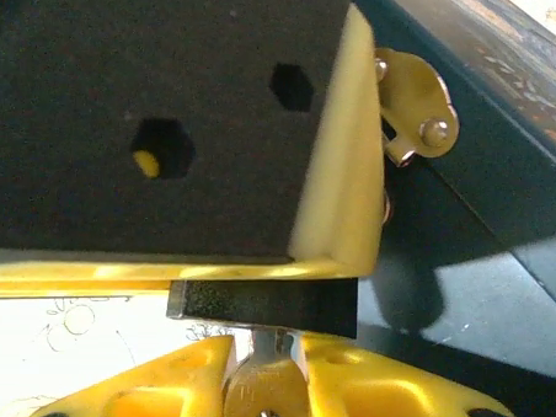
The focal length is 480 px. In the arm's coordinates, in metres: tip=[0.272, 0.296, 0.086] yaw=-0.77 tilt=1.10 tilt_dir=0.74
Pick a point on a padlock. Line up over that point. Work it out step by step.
Padlock: pixel (262, 304)
Where the gripper would land: (265, 359)
Gap right in the picture ≈ -0.004 m
Gap up in the picture ≈ -0.001 m
Picture right, in the arm's axes = (cos(yaw), sin(yaw)) = (cos(-0.77), sin(-0.77)) = (0.718, -0.696)
Picture up, in the arm's axes = (-sin(yaw), cos(yaw)) = (0.696, 0.718)
Move = gap right × picture right + gap up × picture up = -0.004 × (0.718, -0.696) + (-0.001) × (0.696, 0.718) = (-0.004, 0.002) m
Goal = tip + move = (0.272, 0.296) + (-0.004, 0.002) = (0.268, 0.298) m
Length of the move = √((-0.004)² + 0.002²) = 0.004 m
Lined up already (within 0.02 m)? 0.004 < 0.02, so yes
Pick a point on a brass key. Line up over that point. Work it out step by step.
Brass key: pixel (265, 405)
Where the gripper would land: (265, 359)
Gap right in the picture ≈ -0.003 m
Gap up in the picture ≈ -0.013 m
Picture right, in the arm's axes = (cos(yaw), sin(yaw)) = (cos(-0.77), sin(-0.77)) = (0.718, -0.696)
Picture up, in the arm's axes = (-sin(yaw), cos(yaw)) = (0.696, 0.718)
Move = gap right × picture right + gap up × picture up = -0.003 × (0.718, -0.696) + (-0.013) × (0.696, 0.718) = (-0.011, -0.007) m
Goal = tip + move = (0.272, 0.296) + (-0.011, -0.007) = (0.261, 0.289) m
Length of the move = √((-0.011)² + (-0.007)²) = 0.013 m
Lined up already (within 0.02 m)? 0.013 < 0.02, so yes
